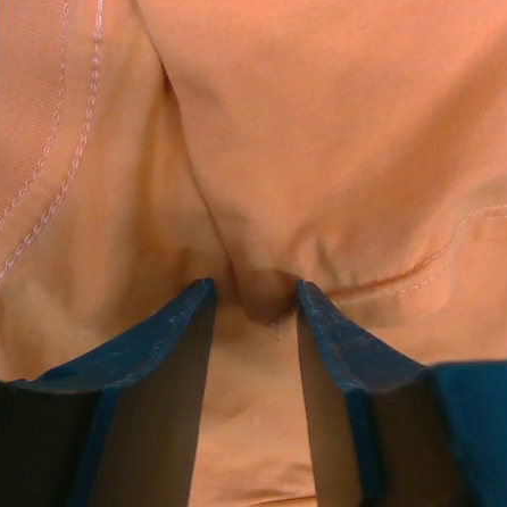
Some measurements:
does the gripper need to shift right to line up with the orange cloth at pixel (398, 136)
yes
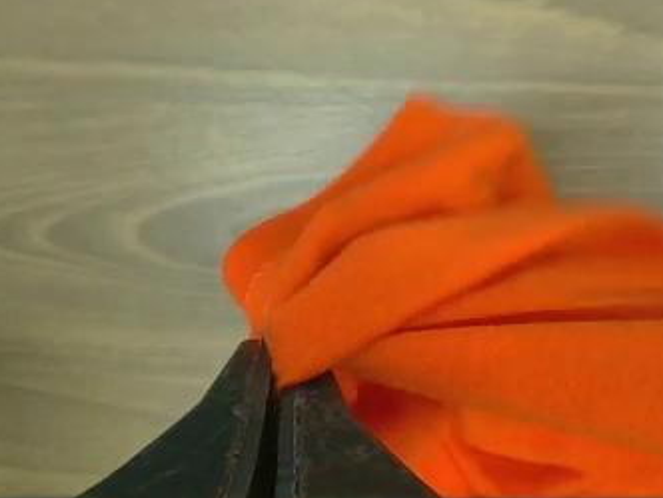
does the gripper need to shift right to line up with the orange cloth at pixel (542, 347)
yes
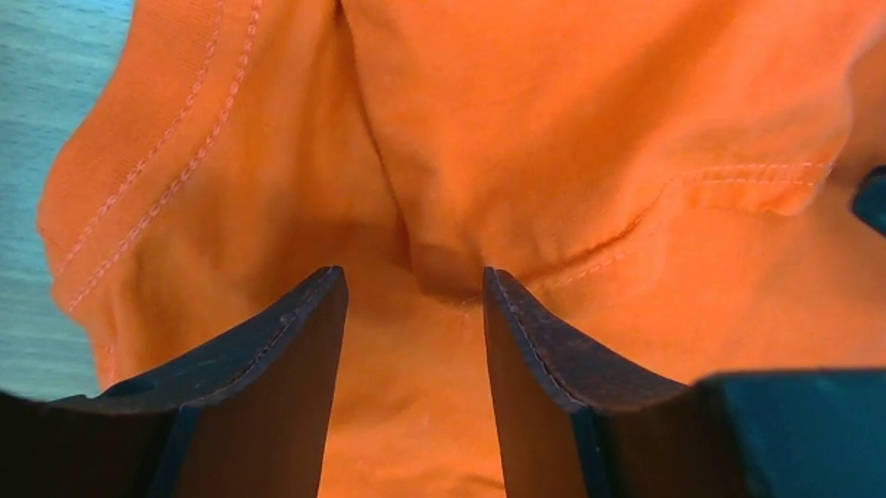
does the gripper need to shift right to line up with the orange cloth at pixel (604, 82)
yes
